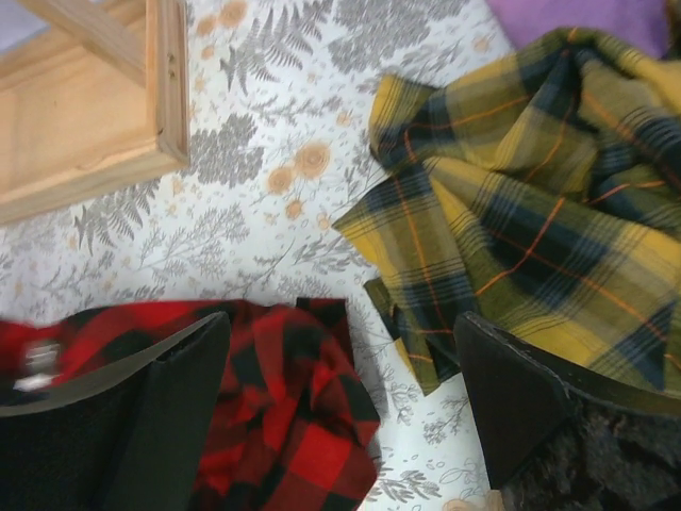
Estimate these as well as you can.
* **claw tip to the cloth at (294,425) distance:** 9 in
